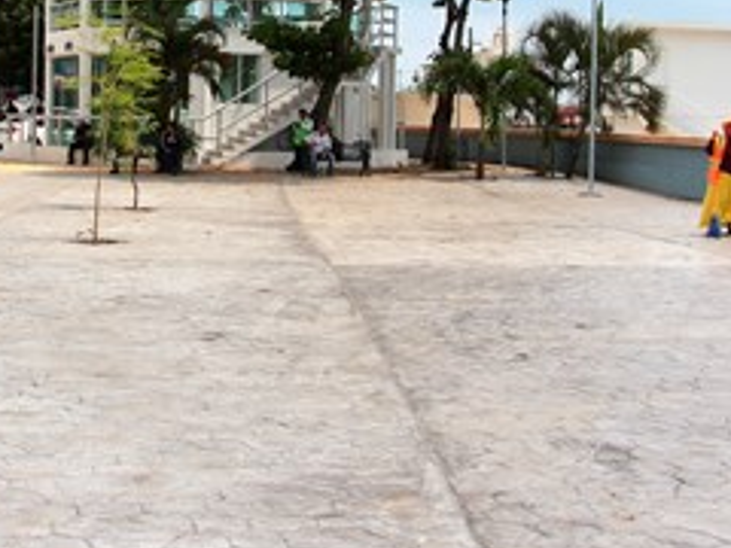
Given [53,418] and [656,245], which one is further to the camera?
[656,245]

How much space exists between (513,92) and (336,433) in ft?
99.6

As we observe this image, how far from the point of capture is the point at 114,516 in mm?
6032

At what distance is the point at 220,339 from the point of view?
10.9 m

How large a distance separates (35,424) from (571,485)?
8.51 ft

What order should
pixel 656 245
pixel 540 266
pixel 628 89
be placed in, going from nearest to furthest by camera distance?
pixel 540 266, pixel 656 245, pixel 628 89

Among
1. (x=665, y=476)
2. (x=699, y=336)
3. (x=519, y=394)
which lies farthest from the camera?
(x=699, y=336)

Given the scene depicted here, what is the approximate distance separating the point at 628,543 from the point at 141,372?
401 cm

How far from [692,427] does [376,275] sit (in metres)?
7.61

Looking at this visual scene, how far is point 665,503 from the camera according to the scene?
21.9ft

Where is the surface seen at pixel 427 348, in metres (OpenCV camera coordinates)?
(0.41, 0.50, 10.86)

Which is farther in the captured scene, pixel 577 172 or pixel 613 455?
pixel 577 172

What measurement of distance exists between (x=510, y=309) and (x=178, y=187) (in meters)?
20.2

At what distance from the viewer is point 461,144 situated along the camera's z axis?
52.7 metres

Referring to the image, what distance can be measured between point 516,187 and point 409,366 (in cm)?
2651

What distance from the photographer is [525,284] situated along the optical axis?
15047mm

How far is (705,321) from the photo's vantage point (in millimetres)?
12612

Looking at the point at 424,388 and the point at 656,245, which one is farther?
the point at 656,245

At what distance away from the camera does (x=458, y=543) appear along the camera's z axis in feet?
19.4

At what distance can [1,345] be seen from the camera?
1018cm

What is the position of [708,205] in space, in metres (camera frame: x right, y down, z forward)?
(4.55, -0.93, 22.06)

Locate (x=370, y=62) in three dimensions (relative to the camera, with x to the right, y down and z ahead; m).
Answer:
(0.11, -5.29, 39.92)

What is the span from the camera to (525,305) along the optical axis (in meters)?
13.4
